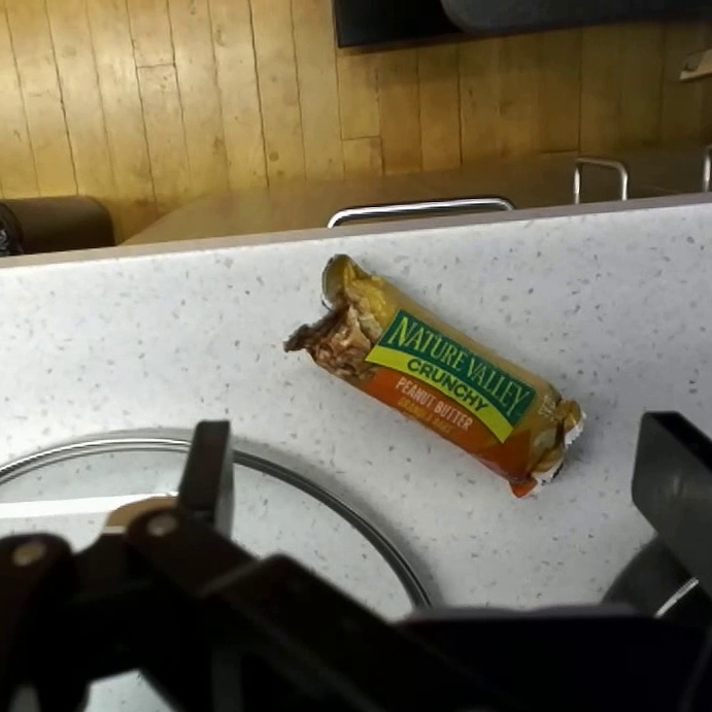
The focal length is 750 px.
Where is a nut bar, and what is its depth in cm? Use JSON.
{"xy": [380, 343], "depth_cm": 28.9}
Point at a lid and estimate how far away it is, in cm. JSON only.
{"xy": [55, 490], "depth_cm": 34.1}
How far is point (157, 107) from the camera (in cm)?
111.2
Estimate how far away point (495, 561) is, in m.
0.347
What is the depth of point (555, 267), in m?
0.306
